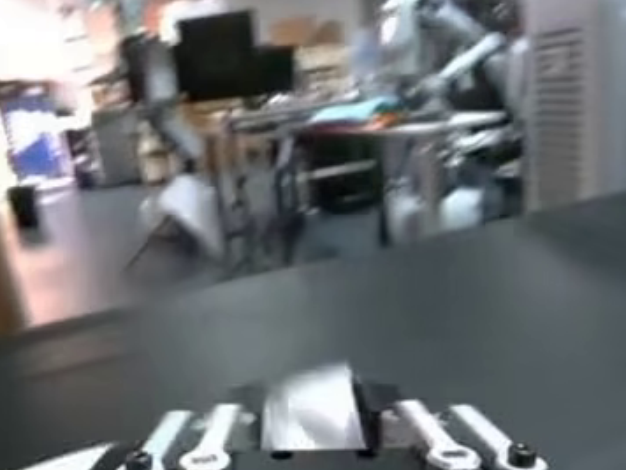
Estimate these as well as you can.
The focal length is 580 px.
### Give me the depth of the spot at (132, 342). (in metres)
about 0.535 metres

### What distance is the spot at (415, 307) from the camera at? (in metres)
about 0.548 metres

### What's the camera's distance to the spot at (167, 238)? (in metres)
about 3.927 metres

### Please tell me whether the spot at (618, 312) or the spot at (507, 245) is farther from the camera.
the spot at (507, 245)

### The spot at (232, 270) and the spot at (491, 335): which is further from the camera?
the spot at (232, 270)

